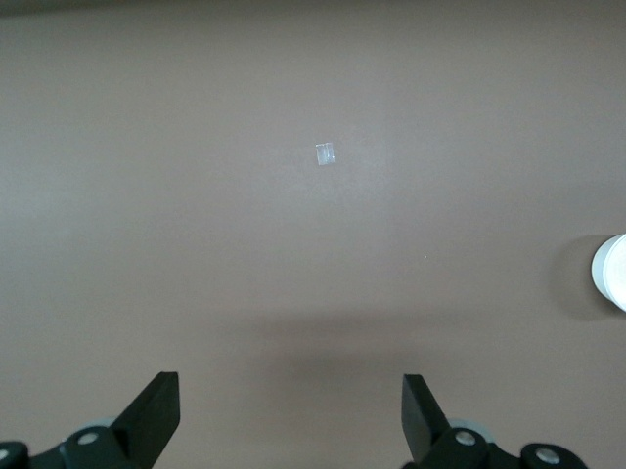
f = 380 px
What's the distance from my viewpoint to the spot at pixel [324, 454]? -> 568 millimeters
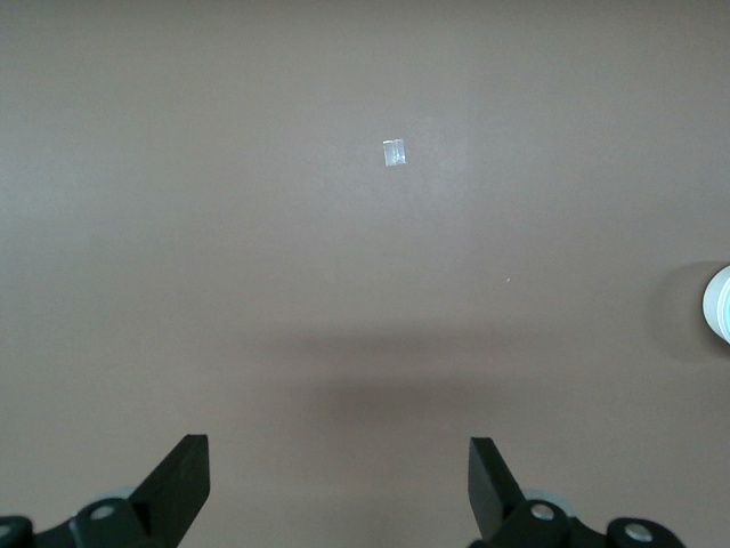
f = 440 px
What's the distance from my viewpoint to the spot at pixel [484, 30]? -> 513 millimeters
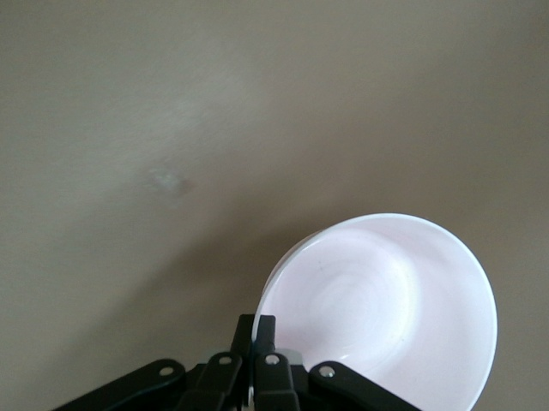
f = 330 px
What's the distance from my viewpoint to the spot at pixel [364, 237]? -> 194 millimeters
